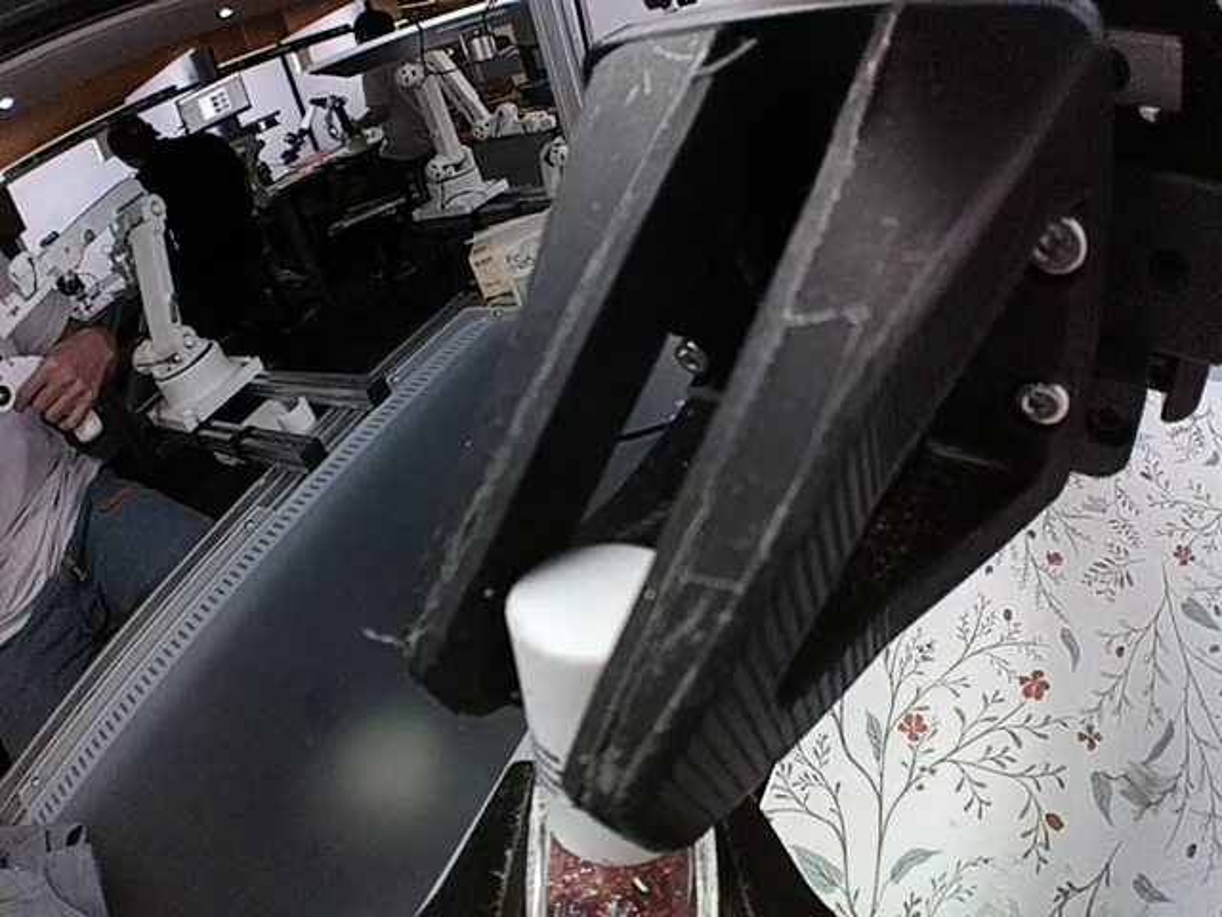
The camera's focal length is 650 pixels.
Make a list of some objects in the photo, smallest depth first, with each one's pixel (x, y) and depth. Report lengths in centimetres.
1. floral tablecloth: [1047, 740], 27.0 cm
2. cardboard box: [503, 256], 82.7 cm

